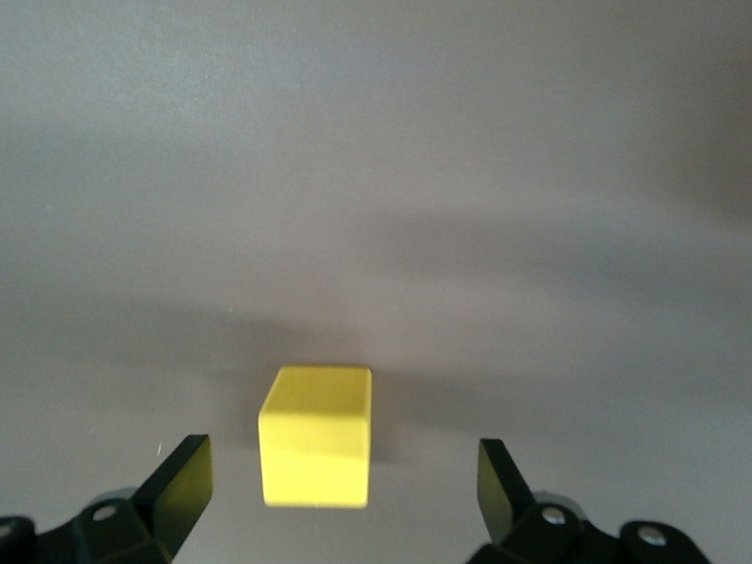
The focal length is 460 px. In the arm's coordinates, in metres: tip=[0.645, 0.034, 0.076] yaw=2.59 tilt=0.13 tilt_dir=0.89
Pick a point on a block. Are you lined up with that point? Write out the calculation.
Block: at (315, 438)
Spot straight below the gripper: (360, 355)
Gap right in the image ≈ -0.018 m
Gap up in the image ≈ -0.020 m
Image right, in the arm's axes = (cos(yaw), sin(yaw)) = (cos(2.59), sin(2.59)) = (-0.852, 0.524)
Image up, in the arm's axes = (-sin(yaw), cos(yaw)) = (-0.524, -0.852)
Move = gap right × image right + gap up × image up = -0.018 × (-0.852, 0.524) + (-0.020) × (-0.524, -0.852) = (0.026, 0.008) m
Target = tip + move = (0.645, 0.034) + (0.026, 0.008) = (0.671, 0.042) m
Distance to move = √(0.026² + 0.008²) = 0.027 m
Lined up (within 0.02 m)? 0.027 ≥ 0.02, so no
